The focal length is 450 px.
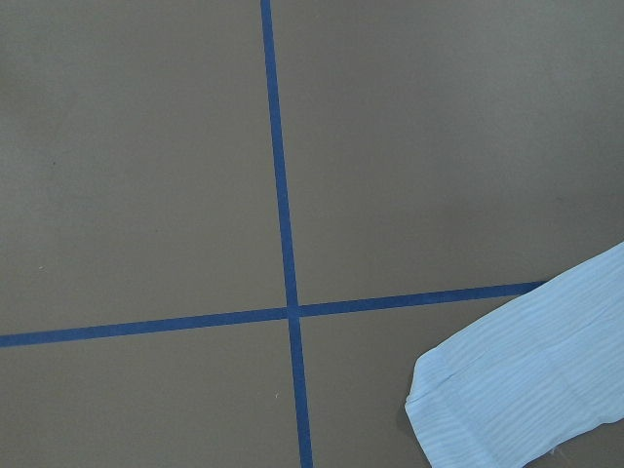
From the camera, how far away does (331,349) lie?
0.39m

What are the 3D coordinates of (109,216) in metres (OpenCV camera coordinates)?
(-0.186, -0.018, 0.415)

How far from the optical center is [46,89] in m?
0.44

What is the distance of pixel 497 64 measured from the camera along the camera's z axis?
1.498 feet

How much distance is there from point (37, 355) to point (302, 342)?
0.23 m

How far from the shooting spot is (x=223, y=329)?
0.39m

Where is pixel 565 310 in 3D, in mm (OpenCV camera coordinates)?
(222, 65, 398)

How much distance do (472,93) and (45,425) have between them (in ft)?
1.61

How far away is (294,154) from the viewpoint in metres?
0.43

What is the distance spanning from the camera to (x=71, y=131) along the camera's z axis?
43.4 cm

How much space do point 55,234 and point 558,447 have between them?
474 mm

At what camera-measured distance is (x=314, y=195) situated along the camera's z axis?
423 millimetres

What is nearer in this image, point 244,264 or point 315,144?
point 244,264

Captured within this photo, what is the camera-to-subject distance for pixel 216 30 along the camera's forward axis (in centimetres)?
46.1

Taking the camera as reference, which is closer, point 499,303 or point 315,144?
point 499,303

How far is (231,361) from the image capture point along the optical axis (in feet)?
1.27

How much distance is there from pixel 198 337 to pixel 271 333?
6.3cm

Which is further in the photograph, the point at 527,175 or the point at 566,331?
the point at 527,175

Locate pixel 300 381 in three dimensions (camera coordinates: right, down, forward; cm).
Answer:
(-1.0, 12.3, 38.5)

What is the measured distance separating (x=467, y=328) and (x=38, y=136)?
1.430 ft
